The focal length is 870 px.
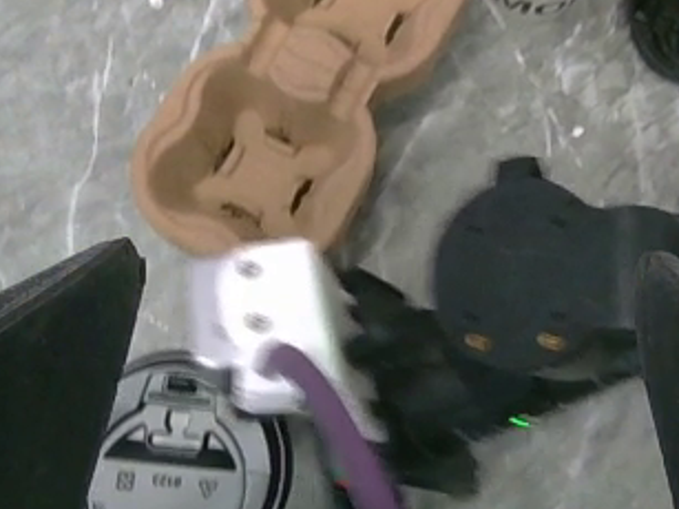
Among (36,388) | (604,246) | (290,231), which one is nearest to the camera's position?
(36,388)

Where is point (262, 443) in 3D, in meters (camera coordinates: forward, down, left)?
(0.343, 0.071, 0.029)

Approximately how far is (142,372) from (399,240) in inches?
7.01

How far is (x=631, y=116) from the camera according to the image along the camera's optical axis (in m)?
0.491

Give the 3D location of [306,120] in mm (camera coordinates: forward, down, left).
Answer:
(440, -68, 16)

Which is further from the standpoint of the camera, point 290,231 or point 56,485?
point 290,231

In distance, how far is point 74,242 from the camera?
480 mm

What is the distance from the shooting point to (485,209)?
0.258 metres

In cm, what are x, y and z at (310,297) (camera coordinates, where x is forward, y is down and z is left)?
(29.9, 1.4, 0.9)

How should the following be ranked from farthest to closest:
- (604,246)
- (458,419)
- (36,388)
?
(458,419), (604,246), (36,388)

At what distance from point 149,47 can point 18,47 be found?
0.241 ft

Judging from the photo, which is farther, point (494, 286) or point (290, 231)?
point (290, 231)

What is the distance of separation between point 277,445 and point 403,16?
24.7 cm

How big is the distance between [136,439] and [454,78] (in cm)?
27.0

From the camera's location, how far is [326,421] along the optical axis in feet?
0.934

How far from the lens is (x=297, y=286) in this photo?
30.0 centimetres

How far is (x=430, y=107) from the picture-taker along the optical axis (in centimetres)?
49.3

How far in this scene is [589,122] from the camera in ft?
1.610

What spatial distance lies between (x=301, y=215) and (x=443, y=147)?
101mm

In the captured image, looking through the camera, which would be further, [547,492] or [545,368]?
[547,492]

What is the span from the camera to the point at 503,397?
1.059 ft

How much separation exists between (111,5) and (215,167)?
13.1cm

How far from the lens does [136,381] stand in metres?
0.347
